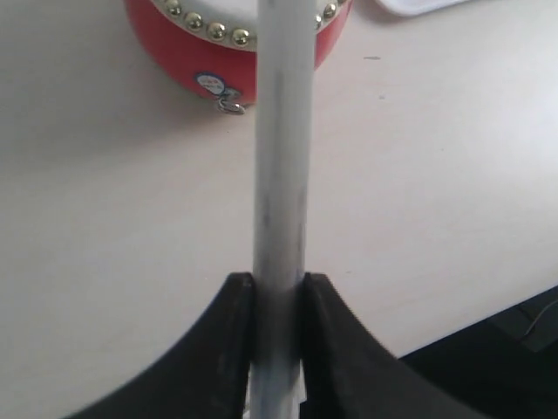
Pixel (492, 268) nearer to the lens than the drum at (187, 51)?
no
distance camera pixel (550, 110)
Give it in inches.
Looks like 14.0 in.
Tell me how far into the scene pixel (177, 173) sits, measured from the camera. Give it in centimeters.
Close to 29.5 cm.
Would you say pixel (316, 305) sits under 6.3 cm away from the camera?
no
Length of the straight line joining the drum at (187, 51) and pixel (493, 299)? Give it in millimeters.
About 277 mm.
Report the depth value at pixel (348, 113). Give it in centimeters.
Somewhere near 32.3 cm.
